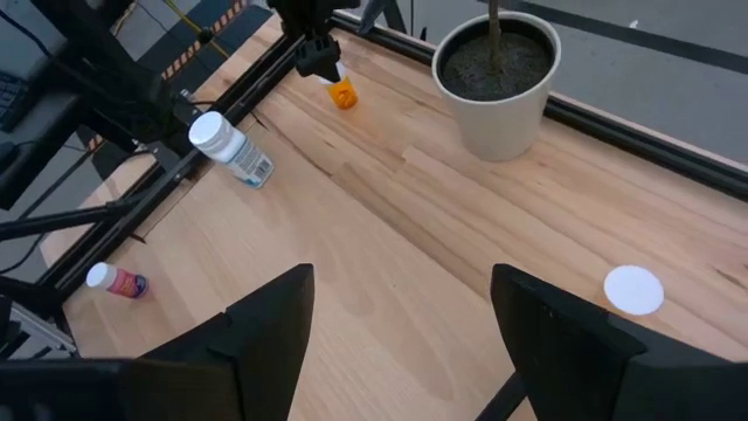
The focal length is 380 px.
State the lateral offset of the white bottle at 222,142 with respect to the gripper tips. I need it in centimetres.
left: 15
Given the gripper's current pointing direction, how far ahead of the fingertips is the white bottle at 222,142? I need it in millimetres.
272
